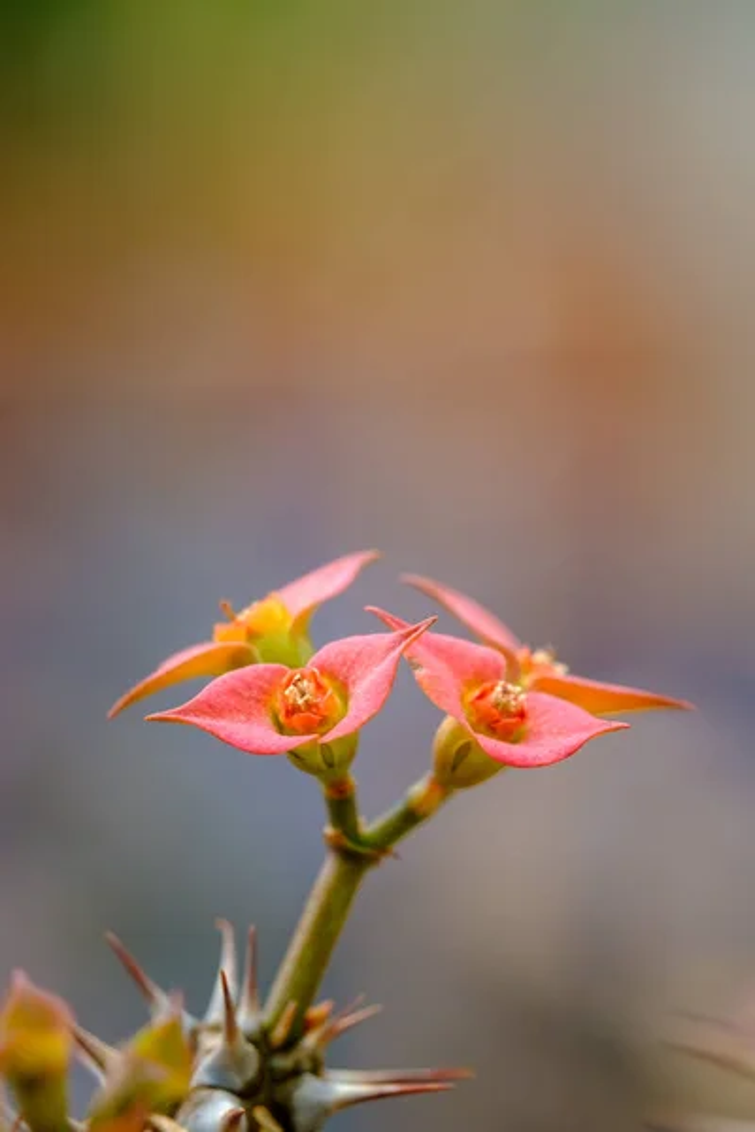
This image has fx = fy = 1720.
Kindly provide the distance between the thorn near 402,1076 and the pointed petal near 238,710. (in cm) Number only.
2.4
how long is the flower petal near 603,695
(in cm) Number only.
1.0
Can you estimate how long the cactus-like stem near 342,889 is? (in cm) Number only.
1.8
